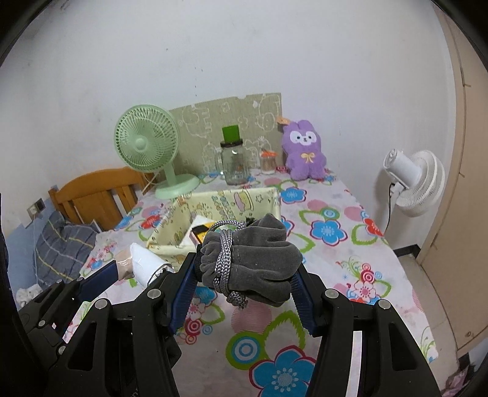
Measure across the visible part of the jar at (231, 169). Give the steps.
Real size ~ 13.5 cm
Edge pixels: (228, 142), (234, 184)
Apparent size = sqrt((234 - 228)**2 + (184 - 142)**2) = 42 px
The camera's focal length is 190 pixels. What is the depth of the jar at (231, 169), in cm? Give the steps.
Depth = focal length * real size / apparent size = 190 * 13.5 / 42 = 61.1 cm
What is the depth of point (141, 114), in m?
0.414
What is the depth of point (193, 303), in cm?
26.5
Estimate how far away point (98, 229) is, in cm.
84.0
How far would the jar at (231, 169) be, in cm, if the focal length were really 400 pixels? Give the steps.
Depth = focal length * real size / apparent size = 400 * 13.5 / 42 = 128.6 cm
